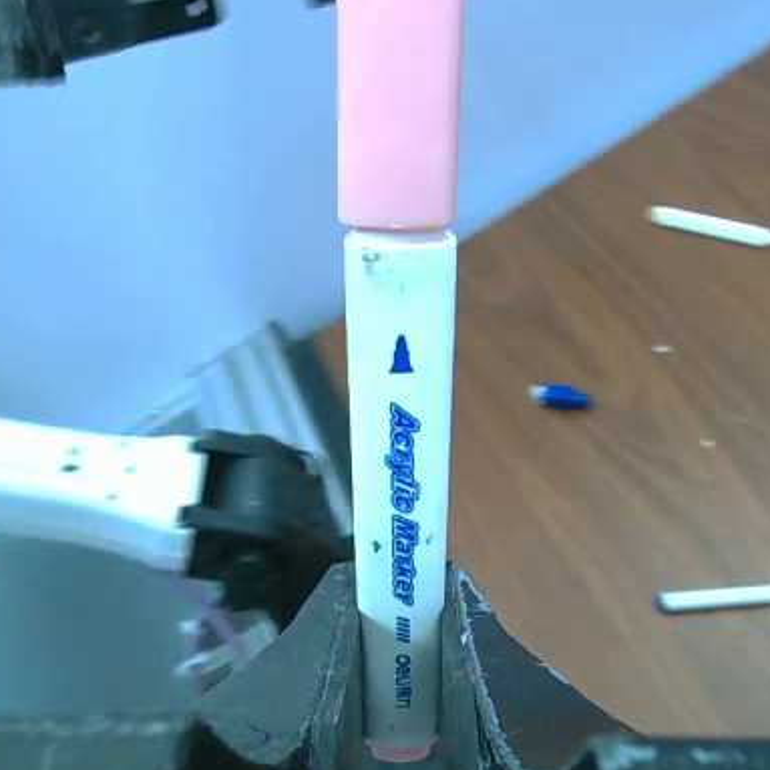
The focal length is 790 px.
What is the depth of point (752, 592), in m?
0.44
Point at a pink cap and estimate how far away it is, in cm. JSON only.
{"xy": [399, 113], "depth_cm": 7.9}
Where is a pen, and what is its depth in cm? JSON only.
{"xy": [401, 455], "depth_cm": 9.9}
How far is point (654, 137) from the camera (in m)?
0.67
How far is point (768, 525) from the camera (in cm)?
45.8
